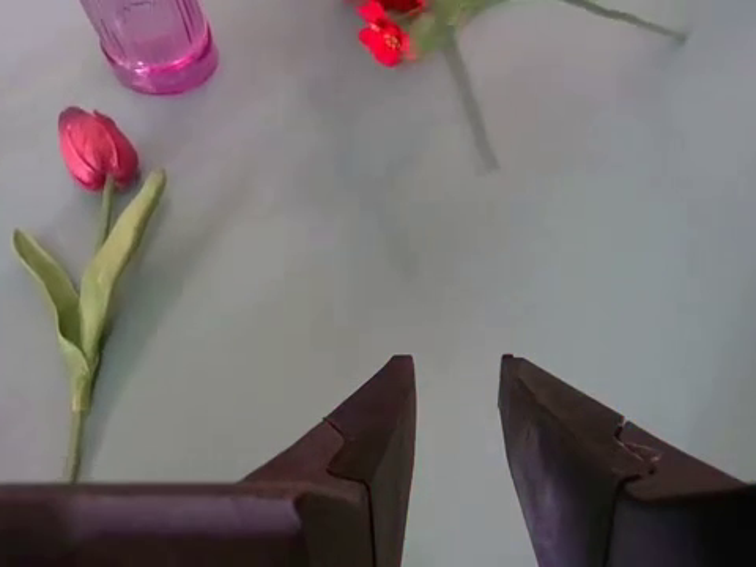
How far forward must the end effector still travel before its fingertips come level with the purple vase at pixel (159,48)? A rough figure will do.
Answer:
about 0.23 metres
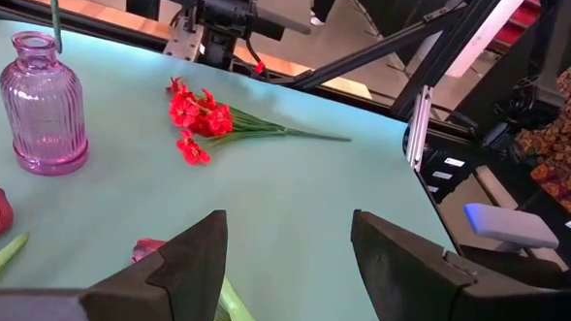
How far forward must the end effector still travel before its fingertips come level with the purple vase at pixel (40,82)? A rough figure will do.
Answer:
about 0.17 metres
